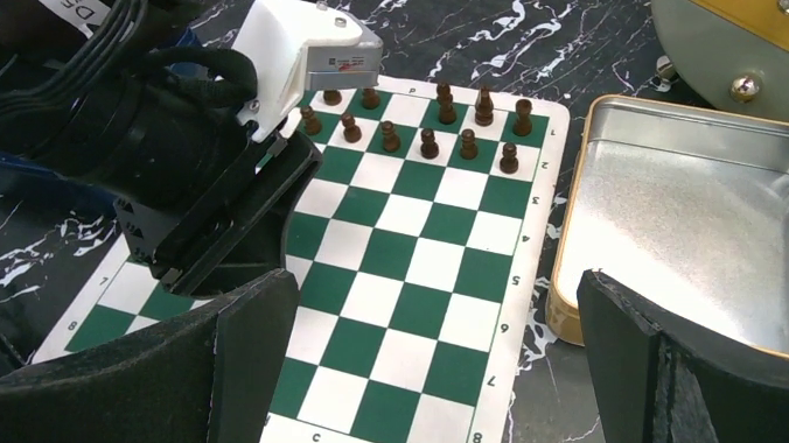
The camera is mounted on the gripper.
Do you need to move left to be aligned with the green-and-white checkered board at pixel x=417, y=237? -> yes
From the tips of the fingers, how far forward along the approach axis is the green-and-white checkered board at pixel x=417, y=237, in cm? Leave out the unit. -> 16.2
